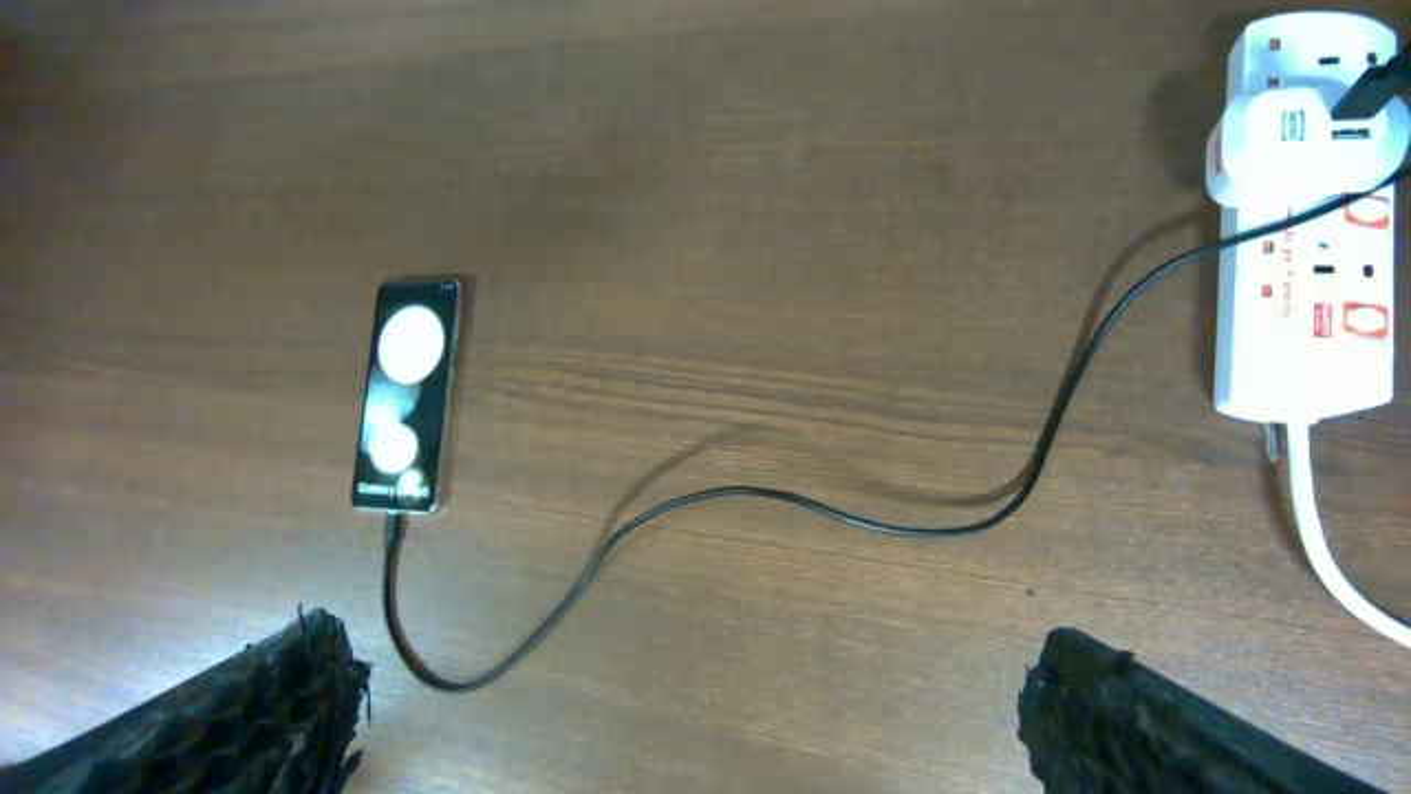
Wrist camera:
Tip to tip, the phone measures about 0.167m.
From where the picture was taken, the phone is about 0.499m away.
